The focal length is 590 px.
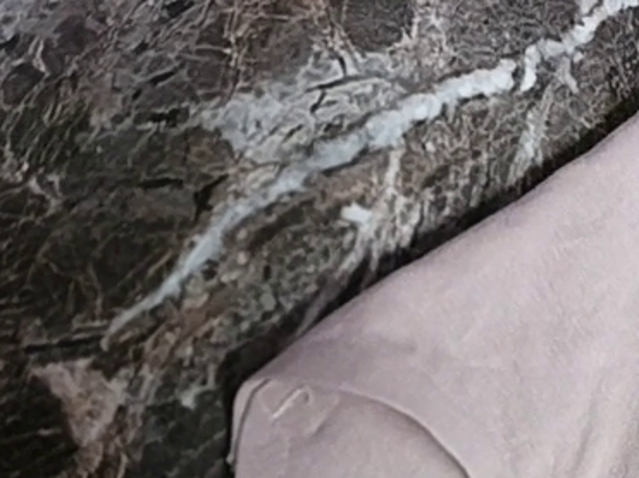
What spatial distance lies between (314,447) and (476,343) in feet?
0.11

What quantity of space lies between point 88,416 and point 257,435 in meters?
0.03

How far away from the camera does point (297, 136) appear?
0.10 metres

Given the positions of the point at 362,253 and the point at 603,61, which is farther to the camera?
the point at 603,61

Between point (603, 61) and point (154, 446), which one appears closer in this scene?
point (154, 446)

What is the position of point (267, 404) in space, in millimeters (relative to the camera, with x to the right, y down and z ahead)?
(-8, 27, 92)

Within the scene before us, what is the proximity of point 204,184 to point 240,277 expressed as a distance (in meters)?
0.02

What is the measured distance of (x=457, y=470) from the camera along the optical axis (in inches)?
4.00

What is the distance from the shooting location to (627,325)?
115 mm

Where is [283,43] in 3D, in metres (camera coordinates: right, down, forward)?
(-0.006, -0.034, 0.101)

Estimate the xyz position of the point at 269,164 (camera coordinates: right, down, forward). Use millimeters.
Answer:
(-8, -12, 98)

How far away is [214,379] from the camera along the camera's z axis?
0.09 metres

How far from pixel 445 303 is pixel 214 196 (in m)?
0.04

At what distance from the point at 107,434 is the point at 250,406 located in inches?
0.93

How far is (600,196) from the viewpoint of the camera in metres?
0.11

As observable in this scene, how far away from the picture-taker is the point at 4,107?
3.36 inches

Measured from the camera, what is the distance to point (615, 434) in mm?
112

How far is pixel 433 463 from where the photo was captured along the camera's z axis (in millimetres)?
100

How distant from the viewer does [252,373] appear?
3.67 inches
